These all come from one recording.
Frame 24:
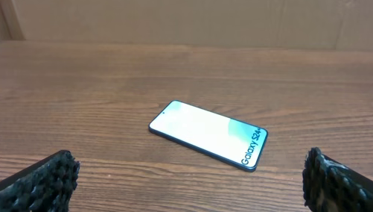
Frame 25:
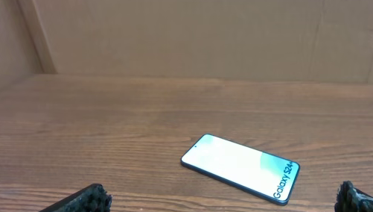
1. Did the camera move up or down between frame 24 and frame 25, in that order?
Up
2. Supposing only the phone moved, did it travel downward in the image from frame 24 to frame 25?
Yes
